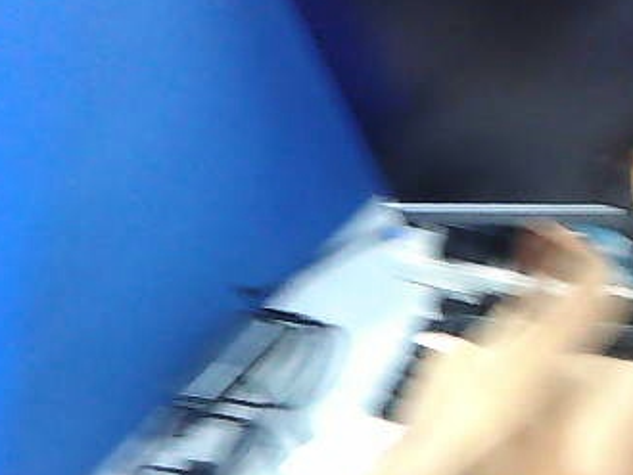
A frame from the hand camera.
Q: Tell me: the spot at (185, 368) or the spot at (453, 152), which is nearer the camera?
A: The spot at (453, 152), I think.
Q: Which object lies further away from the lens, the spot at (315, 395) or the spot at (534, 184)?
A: The spot at (315, 395) is the more distant one.
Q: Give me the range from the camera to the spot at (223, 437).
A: Around 767 millimetres.
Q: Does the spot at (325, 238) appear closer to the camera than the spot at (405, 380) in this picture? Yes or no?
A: no
